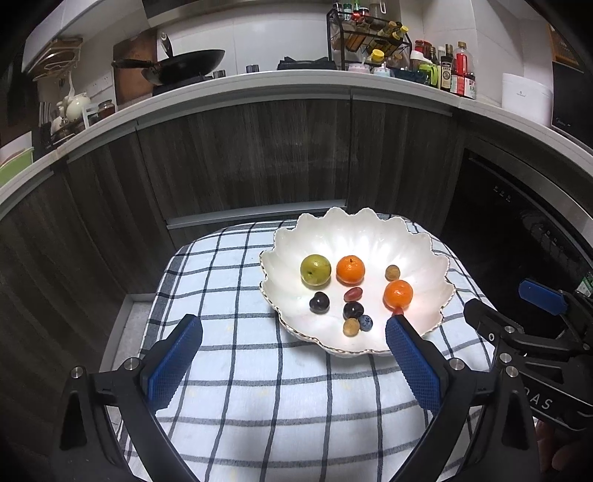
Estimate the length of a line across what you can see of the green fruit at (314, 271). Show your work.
True size: about 4.7 cm
Endpoints: (300, 271), (331, 271)
Size in pixels = 331 - 300 = 31 px
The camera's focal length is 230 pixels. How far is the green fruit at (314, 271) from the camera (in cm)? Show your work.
Depth = focal length * true size / size in pixels = 230 * 4.7 / 31 = 34.9 cm
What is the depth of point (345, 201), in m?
0.691
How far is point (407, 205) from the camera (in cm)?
71.7
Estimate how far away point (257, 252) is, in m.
0.434
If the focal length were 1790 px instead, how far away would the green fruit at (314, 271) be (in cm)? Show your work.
Depth = focal length * true size / size in pixels = 1790 * 4.7 / 31 = 271.4 cm
